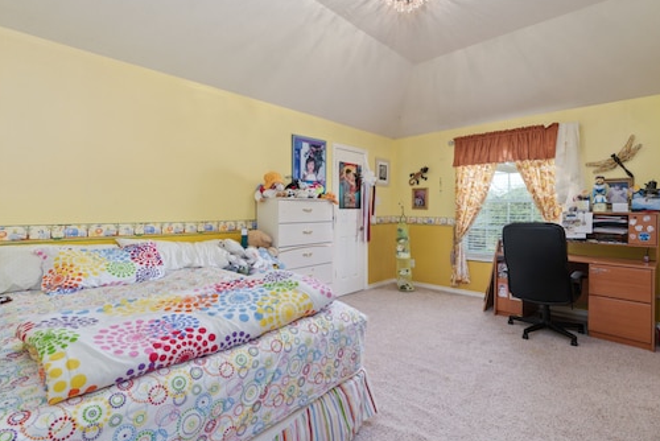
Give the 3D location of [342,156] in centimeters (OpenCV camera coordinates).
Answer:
(20, -90, 462)

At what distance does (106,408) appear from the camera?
3.22ft

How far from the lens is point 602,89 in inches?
130

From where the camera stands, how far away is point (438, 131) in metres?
4.81

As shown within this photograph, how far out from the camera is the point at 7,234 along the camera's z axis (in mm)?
2471

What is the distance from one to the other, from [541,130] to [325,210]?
275 centimetres

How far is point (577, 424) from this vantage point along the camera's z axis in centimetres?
181

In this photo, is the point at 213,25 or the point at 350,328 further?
the point at 213,25

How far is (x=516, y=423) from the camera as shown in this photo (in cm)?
184

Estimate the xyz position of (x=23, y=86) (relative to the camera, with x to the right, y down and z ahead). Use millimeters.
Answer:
(-2134, -945, 2493)

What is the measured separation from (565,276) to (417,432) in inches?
76.5

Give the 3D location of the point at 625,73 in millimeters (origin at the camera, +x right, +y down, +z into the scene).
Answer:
(2967, -1479, 3086)

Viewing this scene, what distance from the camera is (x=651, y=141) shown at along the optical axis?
125 inches

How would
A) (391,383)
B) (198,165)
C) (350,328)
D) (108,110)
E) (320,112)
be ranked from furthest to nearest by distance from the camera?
(320,112)
(198,165)
(108,110)
(391,383)
(350,328)

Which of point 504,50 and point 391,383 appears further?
point 504,50

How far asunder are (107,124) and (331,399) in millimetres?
2704

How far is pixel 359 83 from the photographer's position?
4044 millimetres

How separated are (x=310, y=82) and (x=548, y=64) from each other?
257cm

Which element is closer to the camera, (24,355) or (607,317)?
(24,355)

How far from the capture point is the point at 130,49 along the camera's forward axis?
2805mm

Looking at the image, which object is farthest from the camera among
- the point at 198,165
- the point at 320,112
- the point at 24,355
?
the point at 320,112

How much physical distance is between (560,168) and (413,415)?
10.6ft

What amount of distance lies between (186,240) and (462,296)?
3.54 m
